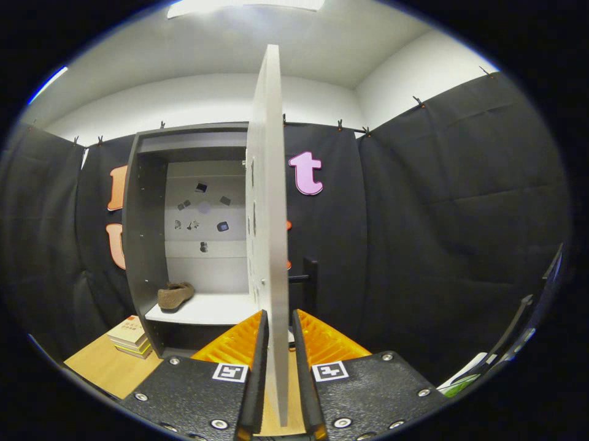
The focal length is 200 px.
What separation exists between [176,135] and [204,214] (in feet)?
1.131

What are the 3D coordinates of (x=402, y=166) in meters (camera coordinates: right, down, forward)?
(0.532, -0.302, 0.850)

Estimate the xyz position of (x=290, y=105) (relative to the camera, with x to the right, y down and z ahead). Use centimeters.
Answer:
(-0.8, -85.1, 109.7)

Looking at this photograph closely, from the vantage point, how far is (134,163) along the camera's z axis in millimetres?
370

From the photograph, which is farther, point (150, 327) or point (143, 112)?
point (143, 112)

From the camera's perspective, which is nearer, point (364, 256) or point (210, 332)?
point (210, 332)

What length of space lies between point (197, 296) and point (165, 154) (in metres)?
0.533

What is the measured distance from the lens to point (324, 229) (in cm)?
94.7

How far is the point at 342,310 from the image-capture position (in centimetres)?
92.1

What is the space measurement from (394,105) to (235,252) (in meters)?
1.353

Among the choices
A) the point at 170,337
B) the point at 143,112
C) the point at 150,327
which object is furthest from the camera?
the point at 143,112

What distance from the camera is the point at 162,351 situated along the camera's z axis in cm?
37.4

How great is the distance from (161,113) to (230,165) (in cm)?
84.7

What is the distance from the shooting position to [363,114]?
4.063 feet

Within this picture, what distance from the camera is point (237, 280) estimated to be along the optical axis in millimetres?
677

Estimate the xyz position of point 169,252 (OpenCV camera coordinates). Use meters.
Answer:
(-0.449, 0.130, 0.613)

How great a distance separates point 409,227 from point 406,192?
191mm

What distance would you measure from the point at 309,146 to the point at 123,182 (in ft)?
3.302

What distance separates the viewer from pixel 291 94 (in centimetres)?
112.9

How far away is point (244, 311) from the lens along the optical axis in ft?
1.605

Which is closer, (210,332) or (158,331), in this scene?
(158,331)

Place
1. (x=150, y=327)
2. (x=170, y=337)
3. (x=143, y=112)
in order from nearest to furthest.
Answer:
(x=150, y=327)
(x=170, y=337)
(x=143, y=112)

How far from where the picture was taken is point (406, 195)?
84.4cm
